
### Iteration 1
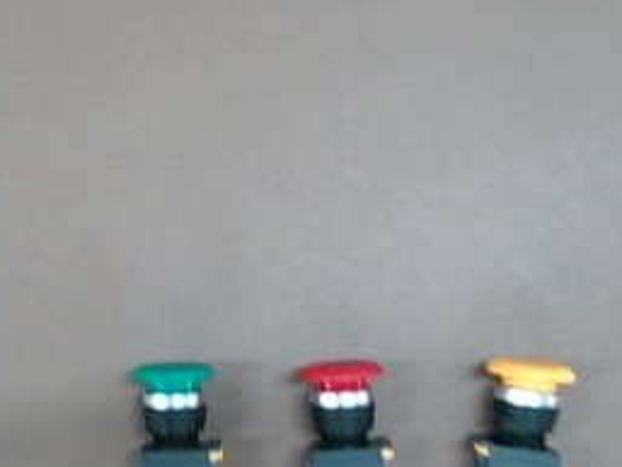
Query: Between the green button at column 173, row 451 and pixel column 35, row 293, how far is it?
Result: Close to 10.4 cm.
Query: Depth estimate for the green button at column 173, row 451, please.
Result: About 41.3 cm.
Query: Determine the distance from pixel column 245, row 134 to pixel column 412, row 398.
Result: roughly 14.7 cm
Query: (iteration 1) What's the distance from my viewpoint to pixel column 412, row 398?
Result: About 44.0 cm from the camera.

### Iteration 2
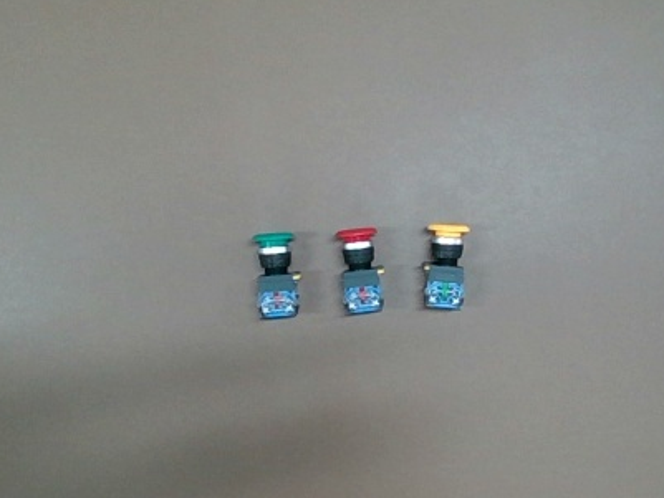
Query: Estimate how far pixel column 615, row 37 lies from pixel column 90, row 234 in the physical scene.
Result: 53.1 cm
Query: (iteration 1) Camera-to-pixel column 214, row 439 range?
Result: 43.8 cm or so.
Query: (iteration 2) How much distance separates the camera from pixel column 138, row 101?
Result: 63.5 cm from the camera.
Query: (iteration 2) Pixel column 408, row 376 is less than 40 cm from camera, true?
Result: no
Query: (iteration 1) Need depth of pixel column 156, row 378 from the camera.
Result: 41.3 cm or so.
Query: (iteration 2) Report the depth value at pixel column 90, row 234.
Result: Looks like 63.9 cm.
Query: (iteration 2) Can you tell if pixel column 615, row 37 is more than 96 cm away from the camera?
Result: no
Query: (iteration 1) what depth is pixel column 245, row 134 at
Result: Roughly 45.2 cm.
